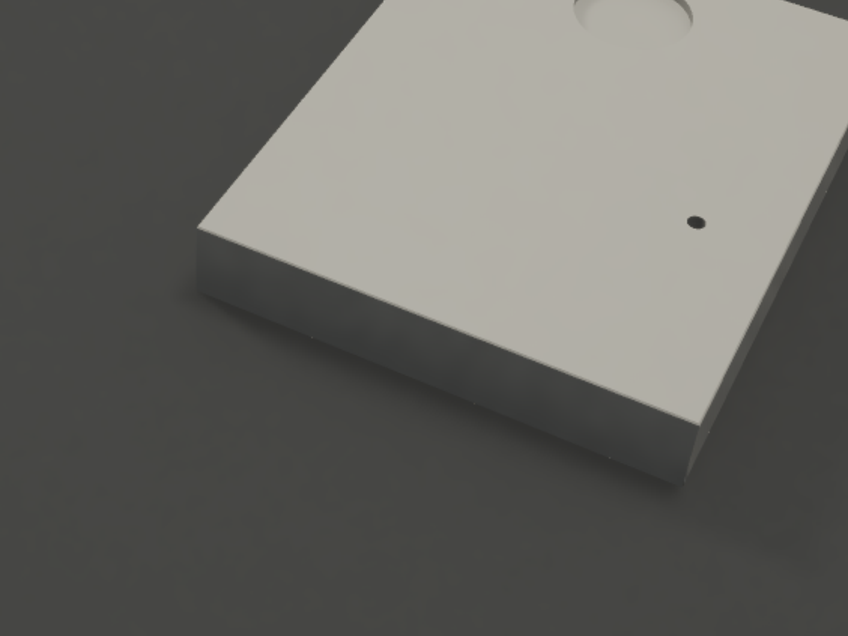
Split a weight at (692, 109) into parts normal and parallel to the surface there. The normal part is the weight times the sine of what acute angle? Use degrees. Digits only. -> 90
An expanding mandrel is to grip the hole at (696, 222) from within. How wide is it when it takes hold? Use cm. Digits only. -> 0.6
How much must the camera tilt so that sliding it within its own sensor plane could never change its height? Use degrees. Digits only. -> 44
